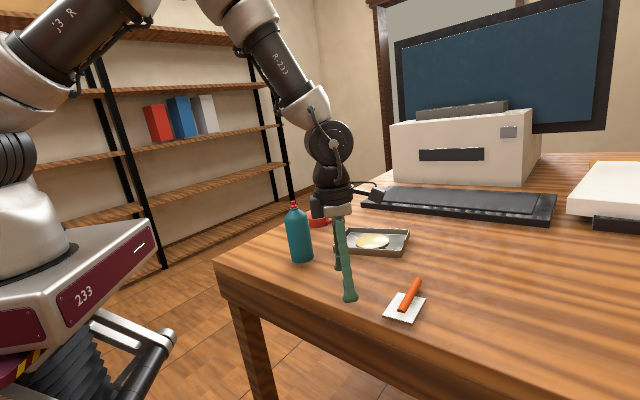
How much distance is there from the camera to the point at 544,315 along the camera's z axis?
49.0 centimetres

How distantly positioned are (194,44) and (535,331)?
3428 millimetres

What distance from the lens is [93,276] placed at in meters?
0.459

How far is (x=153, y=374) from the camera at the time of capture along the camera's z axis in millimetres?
568

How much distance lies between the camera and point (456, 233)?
32.11 inches

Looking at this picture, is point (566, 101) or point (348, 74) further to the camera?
point (348, 74)

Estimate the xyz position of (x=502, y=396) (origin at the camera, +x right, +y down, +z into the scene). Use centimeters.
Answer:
(25.0, 26.9, 41.5)

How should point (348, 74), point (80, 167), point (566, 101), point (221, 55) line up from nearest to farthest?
1. point (566, 101)
2. point (80, 167)
3. point (221, 55)
4. point (348, 74)

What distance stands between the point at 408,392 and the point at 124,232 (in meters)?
0.588

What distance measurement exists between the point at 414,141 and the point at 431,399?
99.8cm

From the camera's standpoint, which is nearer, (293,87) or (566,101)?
(293,87)

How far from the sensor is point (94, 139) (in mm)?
2431

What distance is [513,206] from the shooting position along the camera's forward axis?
85.1cm

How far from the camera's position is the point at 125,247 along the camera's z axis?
548 millimetres

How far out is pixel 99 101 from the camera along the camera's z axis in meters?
2.412

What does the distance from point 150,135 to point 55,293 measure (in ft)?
8.745

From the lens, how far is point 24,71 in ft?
1.224

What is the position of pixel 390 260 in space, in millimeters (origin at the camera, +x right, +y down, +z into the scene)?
(169, 145, 729)

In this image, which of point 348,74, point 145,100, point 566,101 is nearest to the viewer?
point 566,101

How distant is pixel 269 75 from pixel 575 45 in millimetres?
1146

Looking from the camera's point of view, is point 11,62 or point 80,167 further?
point 80,167

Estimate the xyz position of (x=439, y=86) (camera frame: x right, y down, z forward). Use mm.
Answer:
(525, -499, 1334)

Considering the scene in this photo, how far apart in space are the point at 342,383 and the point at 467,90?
1.338 m
